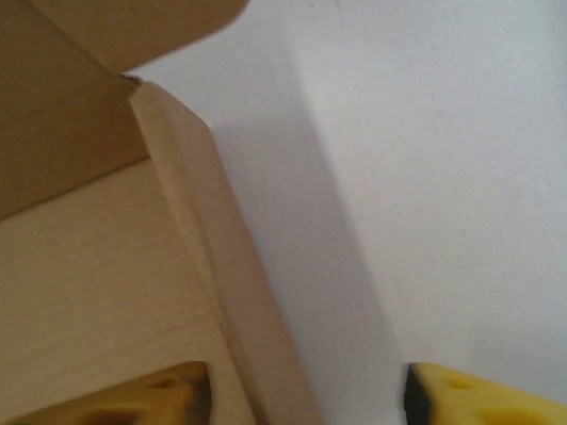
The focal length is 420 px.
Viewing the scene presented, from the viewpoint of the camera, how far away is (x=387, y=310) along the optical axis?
0.396 feet

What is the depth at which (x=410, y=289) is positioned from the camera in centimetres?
12.0

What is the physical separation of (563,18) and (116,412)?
148 millimetres

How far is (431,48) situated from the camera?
12.0 cm

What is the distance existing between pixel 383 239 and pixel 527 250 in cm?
4.2

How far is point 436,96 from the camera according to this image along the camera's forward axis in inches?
4.70

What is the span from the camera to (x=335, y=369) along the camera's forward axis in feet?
0.401

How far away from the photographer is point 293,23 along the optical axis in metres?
0.124

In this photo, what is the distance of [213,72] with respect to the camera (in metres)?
0.127

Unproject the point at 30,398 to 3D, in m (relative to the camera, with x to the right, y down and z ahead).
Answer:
(-0.080, 0.059, 0.133)

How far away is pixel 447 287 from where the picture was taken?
0.390ft

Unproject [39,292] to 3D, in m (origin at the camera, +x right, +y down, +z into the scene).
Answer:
(-0.076, 0.025, 0.132)

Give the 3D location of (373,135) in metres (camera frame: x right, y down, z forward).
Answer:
(0.026, -0.022, 0.121)

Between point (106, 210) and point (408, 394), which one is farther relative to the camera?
point (106, 210)

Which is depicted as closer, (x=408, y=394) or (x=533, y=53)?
(x=408, y=394)

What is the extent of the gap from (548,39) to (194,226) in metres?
0.113

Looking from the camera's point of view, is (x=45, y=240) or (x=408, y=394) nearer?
(x=408, y=394)

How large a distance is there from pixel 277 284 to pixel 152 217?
4.3 cm

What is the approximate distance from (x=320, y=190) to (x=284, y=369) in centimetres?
5.1

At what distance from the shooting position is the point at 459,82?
119 millimetres

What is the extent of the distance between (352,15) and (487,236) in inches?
2.98
